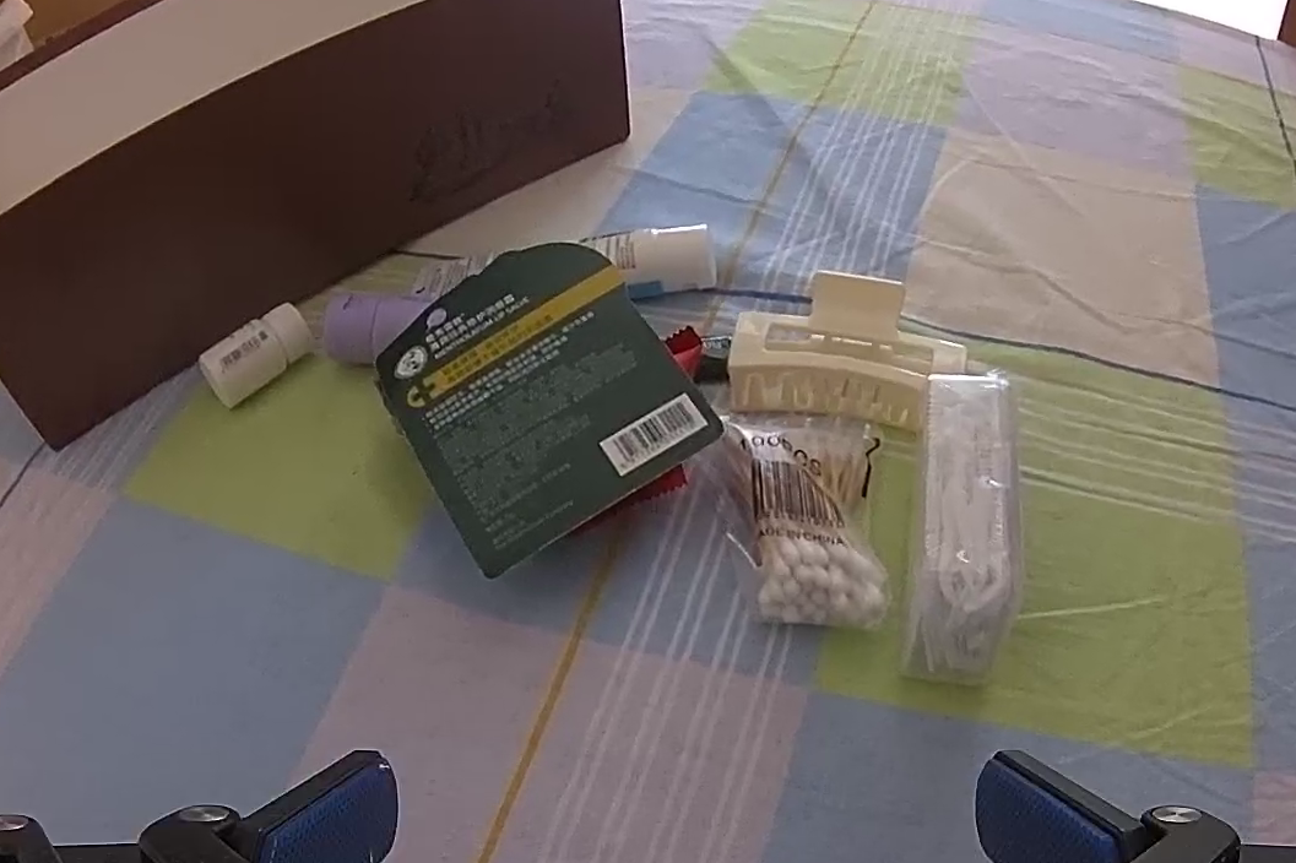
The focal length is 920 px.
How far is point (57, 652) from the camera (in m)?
0.296
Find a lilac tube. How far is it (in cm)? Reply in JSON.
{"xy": [363, 323], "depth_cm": 35.2}
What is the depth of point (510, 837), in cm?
25.4
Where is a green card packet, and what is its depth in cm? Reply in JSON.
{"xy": [533, 395], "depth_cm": 29.8}
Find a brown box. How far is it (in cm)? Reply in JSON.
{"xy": [296, 107], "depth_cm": 33.5}
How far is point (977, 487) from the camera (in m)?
0.248
